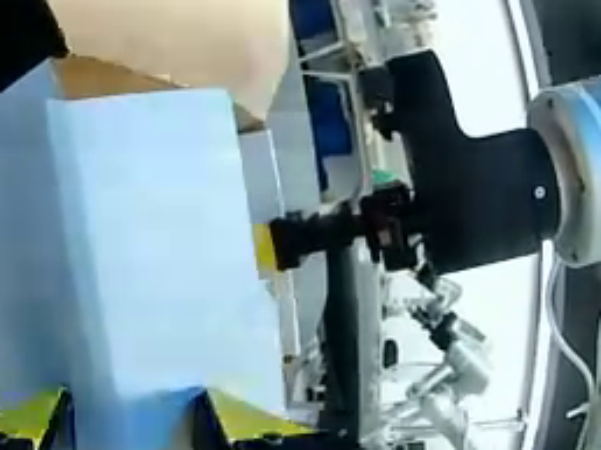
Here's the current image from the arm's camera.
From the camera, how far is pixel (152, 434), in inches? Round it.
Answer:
4 inches
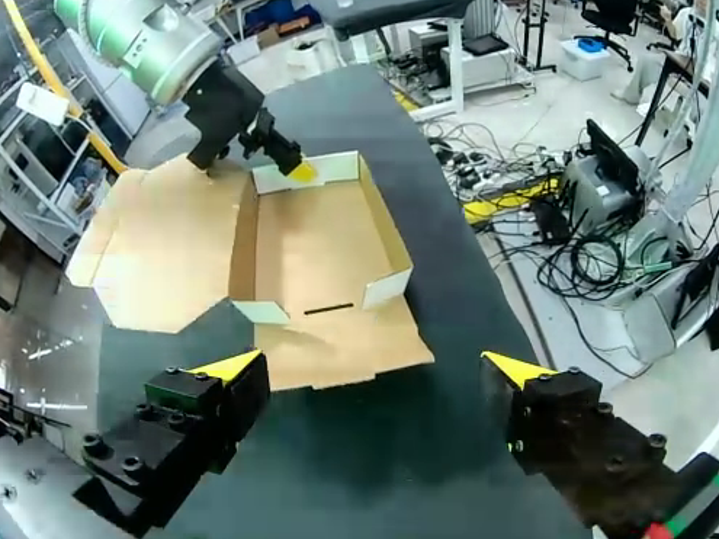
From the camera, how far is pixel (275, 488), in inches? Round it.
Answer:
11 inches
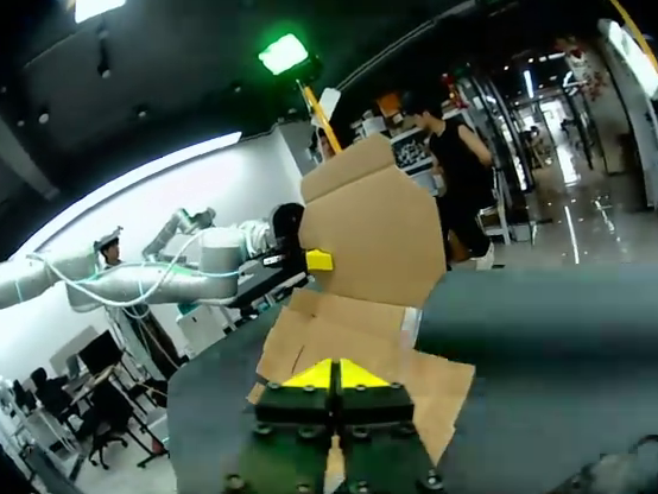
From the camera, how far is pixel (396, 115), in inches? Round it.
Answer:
96 inches
